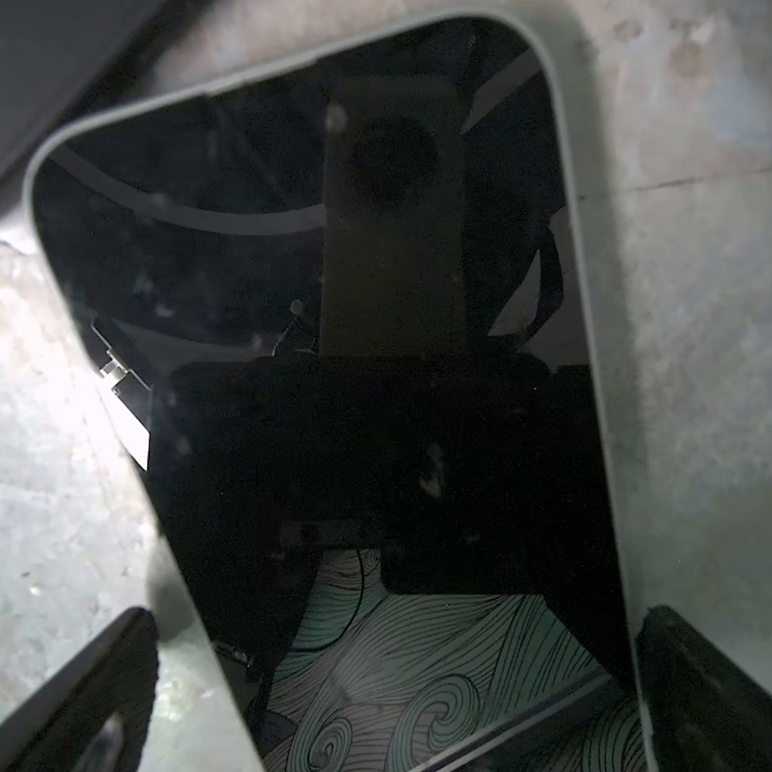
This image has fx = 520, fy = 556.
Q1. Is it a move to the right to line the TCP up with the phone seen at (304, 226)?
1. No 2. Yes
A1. 1

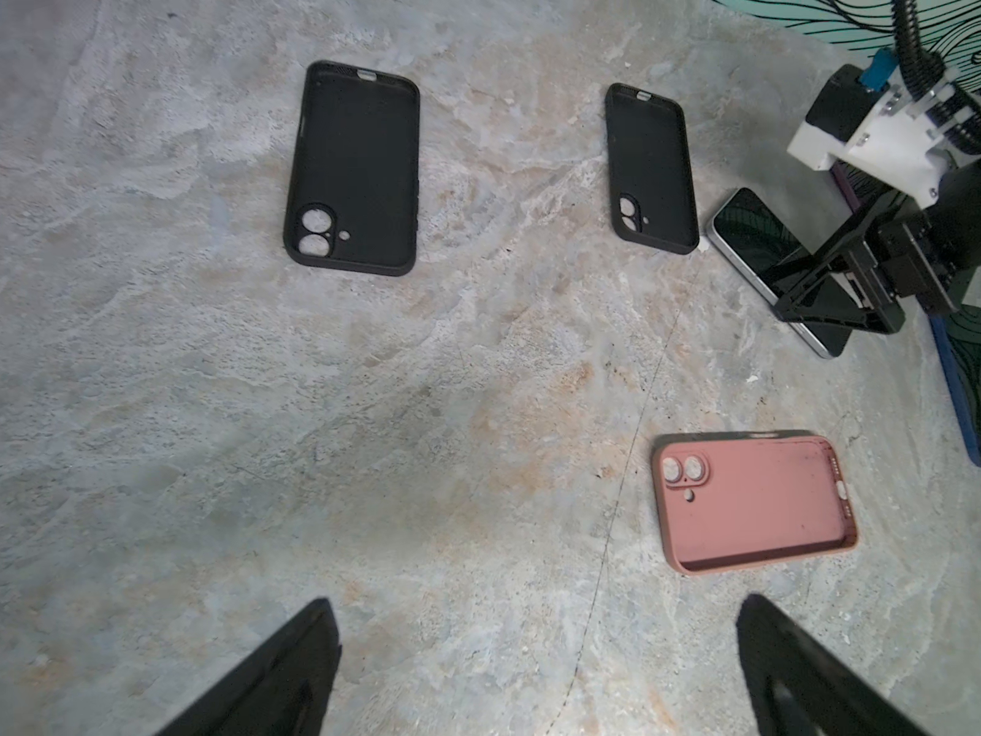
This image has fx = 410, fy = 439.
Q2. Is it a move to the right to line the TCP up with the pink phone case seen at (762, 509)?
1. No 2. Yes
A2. 2

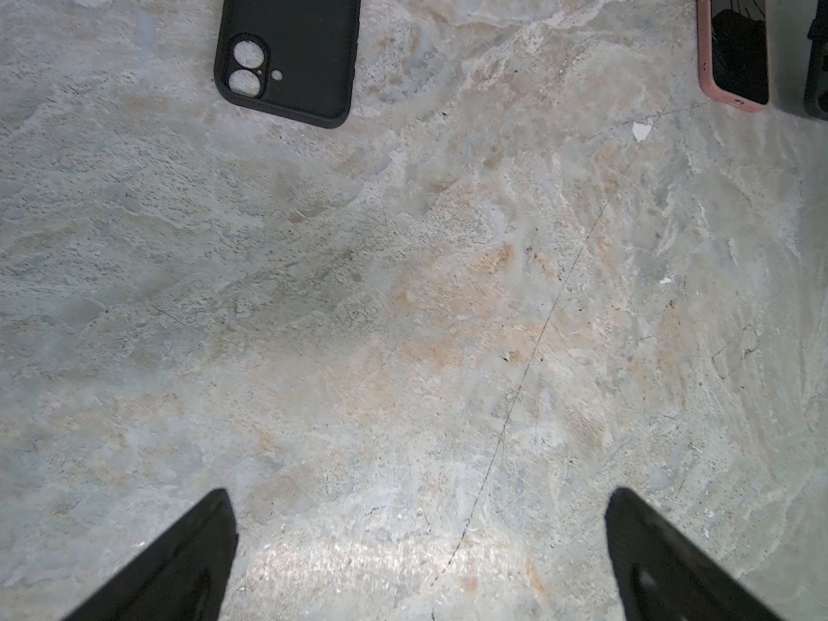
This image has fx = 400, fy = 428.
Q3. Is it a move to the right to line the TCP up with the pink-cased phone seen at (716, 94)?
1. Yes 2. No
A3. 1

